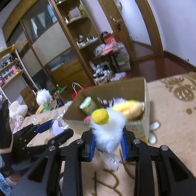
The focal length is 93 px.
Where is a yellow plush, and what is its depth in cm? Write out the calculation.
Pixel: (128, 108)
Endpoints: (122, 102), (140, 115)
Size in pixels = sqrt((140 - 122)^2 + (115 - 102)^2) = 22 px
True size: about 4.1 cm
Distance = focal length * true size / size in pixels = 93 * 4.1 / 22 = 17.3 cm
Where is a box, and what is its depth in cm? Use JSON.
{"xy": [146, 96], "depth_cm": 19.6}
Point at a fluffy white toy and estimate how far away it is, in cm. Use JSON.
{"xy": [109, 131], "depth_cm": 8.8}
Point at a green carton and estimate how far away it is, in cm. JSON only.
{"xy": [89, 106], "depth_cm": 33.4}
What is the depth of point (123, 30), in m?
1.395
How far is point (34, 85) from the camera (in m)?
1.415
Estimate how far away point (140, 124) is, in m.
0.154
